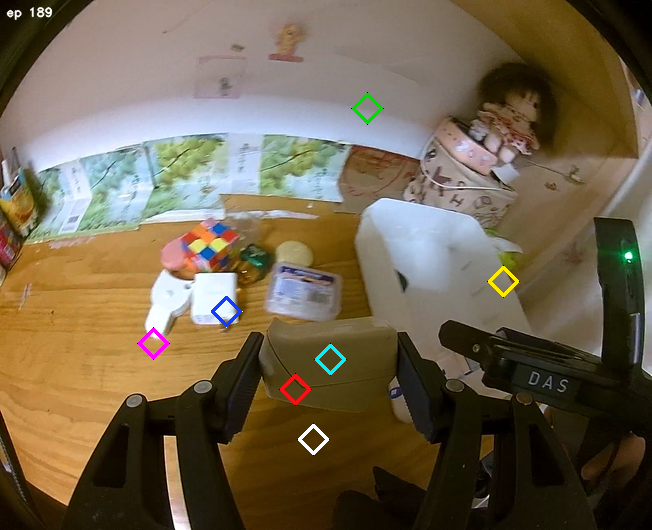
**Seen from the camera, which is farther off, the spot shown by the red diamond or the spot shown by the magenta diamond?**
the spot shown by the magenta diamond

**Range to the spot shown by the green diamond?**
roughly 354 mm

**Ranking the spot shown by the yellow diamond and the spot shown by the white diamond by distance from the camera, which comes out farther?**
the spot shown by the yellow diamond

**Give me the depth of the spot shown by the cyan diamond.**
roughly 99 mm

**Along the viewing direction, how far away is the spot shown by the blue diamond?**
roughly 264 mm

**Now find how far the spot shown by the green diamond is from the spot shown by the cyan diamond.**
roughly 410 mm

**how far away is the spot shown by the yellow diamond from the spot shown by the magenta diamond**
roughly 527 mm

